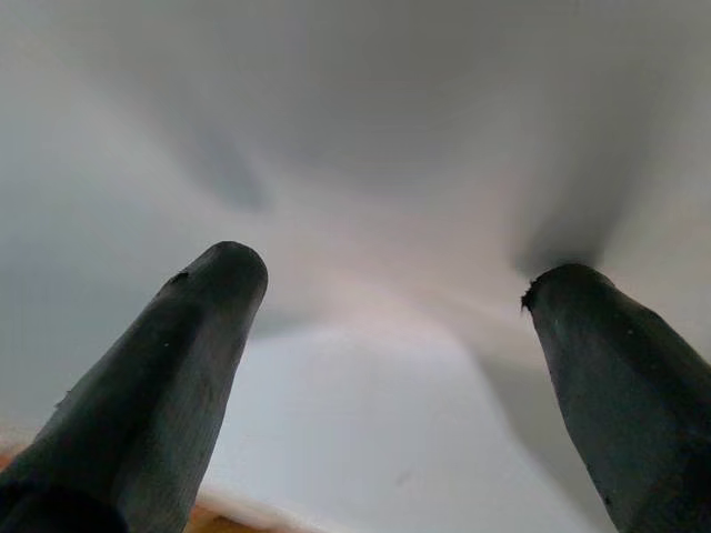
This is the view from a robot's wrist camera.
the surface at <236, 335> camera depth (mm): 83
the surface at <567, 333> camera distance (mm): 83
greater camera distance (the surface at <454, 384>, the surface at <572, 170>): surface at <454, 384>
closest to lens, the surface at <653, 337> or the surface at <462, 372>: surface at <653, 337>
dist the surface at <567, 333> to the surface at <236, 335> (mm): 61
point-to-point distance the surface at <454, 384>–the surface at <572, 170> (mm): 77
